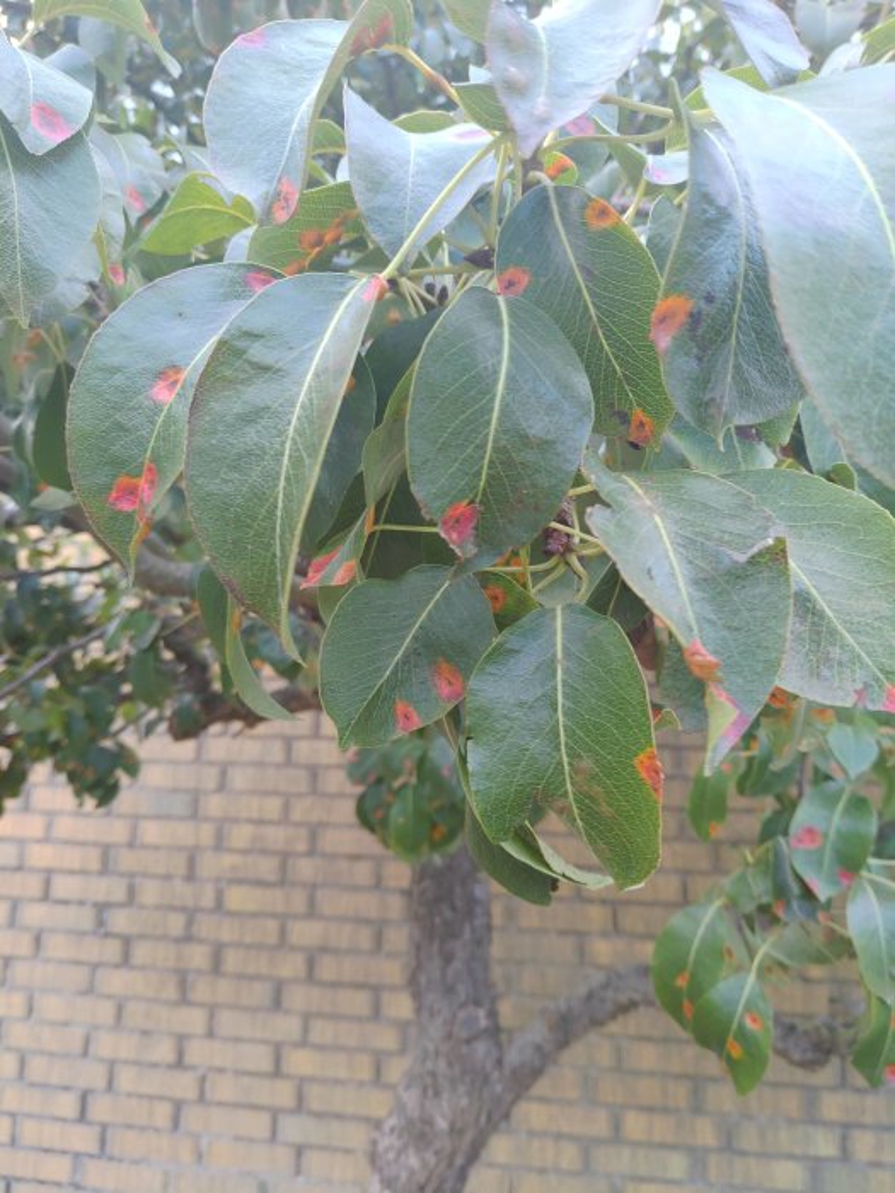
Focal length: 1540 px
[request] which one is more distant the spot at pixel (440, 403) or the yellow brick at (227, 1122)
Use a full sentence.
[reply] In terms of distance to the camera, between the spot at pixel (440, 403) and the yellow brick at (227, 1122) the larger belongs to the yellow brick at (227, 1122).
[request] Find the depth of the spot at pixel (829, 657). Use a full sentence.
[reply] From the lens, the spot at pixel (829, 657) is about 25.3 inches away.
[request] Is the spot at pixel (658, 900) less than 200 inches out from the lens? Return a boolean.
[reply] True
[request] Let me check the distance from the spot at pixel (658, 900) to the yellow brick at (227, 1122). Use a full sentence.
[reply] The vector from the spot at pixel (658, 900) to the yellow brick at (227, 1122) has a length of 38.4 inches.
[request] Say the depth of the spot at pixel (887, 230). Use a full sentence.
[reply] The depth of the spot at pixel (887, 230) is 20.8 inches.
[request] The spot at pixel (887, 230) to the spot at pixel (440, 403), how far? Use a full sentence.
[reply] The spot at pixel (887, 230) and the spot at pixel (440, 403) are 7.6 inches apart.
